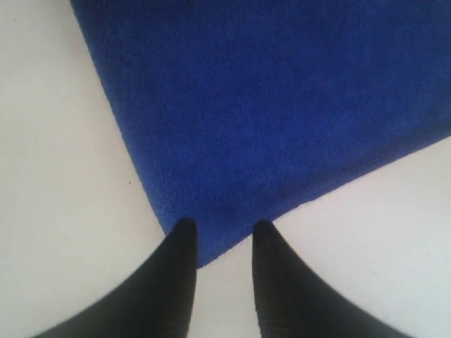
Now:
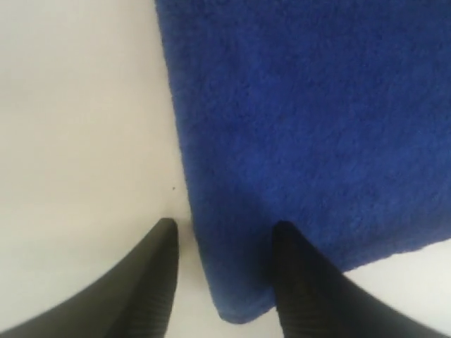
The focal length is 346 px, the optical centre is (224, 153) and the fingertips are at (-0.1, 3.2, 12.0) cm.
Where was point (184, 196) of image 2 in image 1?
[139, 185]
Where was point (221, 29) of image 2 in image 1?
[139, 71]
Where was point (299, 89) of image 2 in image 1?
[203, 101]
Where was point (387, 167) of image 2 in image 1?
[278, 144]
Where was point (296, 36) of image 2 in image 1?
[192, 68]
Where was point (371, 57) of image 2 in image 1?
[248, 73]
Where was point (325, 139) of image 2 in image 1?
[229, 131]
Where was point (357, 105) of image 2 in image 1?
[247, 106]
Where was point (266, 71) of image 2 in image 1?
[177, 93]
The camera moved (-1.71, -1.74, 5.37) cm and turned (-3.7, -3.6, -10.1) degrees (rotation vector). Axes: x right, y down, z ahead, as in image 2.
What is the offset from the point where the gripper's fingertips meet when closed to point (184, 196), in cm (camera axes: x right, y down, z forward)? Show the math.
Same point in image 1: (139, 185)
Lens distortion: small
Without the rotation = (139, 185) rotated by (3.7, 3.6, 10.1) degrees = (160, 149)
Disparity in y = 149 - 196 = -47 px
Pixels from centre = 149 - 153 = -4 px
Depth = (focal length * move down - pixels from centre * move ahead) / disparity = (346 * (-1.74) - (-4) * 5.37) / (-47) = (-602.04 - (-21.48)) / (-47) = -580.56 / (-47) = 12.4 cm
Right of the camera = (x - centre x) * depth / focal length = (184 - 224) * 12.4 / 346 = -1.4 cm
Down from the camera = (y - centre y) * depth / focal length = (196 - 153) * 12.4 / 346 = 1.5 cm
From the fingertips = (right, down, depth) - fingertips = (-1.4, 1.5, 12.4) - (-0.1, 3.2, 12.0) = (-1.3, -1.7, 0.4) cm
Between the fingers? maybe
